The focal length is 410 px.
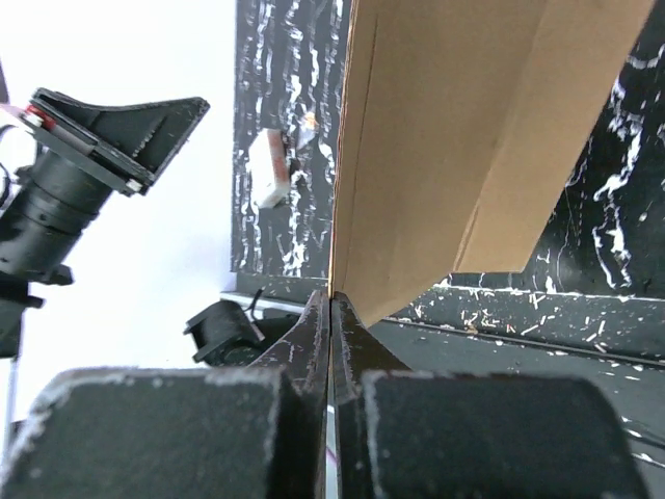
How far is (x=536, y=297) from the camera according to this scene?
1.077 feet

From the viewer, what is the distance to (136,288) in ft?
2.42

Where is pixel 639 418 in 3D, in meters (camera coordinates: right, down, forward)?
(0.198, 0.107, 0.262)

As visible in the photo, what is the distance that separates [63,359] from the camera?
2.209 ft

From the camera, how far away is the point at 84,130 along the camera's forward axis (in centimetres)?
31.4

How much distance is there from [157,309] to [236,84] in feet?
1.51

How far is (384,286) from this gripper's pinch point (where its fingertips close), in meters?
0.05

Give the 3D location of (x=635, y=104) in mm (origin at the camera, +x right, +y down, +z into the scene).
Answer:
(201, -100, 270)

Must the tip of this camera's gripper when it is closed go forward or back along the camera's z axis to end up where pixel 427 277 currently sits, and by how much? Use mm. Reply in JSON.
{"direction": "forward", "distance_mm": 70}

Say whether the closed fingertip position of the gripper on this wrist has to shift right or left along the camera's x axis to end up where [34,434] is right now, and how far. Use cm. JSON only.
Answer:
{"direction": "left", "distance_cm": 2.2}

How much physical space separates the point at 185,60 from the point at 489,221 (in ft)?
2.50

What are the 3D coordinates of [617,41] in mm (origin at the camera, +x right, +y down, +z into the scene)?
(138, -104, 197)

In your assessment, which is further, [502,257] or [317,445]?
[502,257]

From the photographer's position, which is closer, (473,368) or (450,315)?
(473,368)

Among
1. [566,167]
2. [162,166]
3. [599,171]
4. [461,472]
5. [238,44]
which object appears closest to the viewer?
[461,472]

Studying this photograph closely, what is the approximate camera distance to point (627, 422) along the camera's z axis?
10.57 inches

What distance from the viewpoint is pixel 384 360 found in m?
0.09

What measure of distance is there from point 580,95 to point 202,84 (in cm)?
75.7

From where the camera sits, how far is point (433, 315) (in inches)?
16.12

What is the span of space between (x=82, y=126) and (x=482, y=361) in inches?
15.04

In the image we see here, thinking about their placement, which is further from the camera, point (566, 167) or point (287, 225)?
point (287, 225)

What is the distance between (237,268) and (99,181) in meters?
0.45

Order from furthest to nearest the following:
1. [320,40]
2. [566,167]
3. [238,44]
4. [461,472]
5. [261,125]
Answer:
[238,44] > [261,125] > [320,40] > [566,167] > [461,472]

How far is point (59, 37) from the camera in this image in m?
0.66

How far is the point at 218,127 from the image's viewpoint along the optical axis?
2.691 ft

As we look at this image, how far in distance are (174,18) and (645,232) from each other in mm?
843

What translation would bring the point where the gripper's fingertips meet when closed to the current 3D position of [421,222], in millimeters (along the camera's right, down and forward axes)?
(42, -34, 47)
